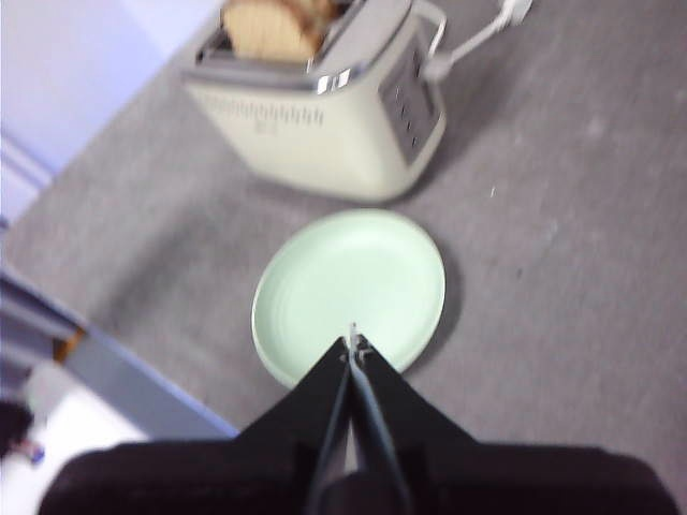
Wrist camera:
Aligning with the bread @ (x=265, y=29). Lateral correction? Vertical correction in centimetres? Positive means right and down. [-7.8, -10.5]
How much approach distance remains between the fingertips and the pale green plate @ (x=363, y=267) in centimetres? 34.8
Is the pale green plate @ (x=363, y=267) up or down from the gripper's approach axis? down
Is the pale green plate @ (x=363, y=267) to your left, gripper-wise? Nope
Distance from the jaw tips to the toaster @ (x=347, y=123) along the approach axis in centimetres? 32.6
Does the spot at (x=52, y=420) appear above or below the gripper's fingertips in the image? Below
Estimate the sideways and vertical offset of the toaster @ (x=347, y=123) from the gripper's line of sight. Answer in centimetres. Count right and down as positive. [-0.3, -2.7]
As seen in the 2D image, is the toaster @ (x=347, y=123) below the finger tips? Nope
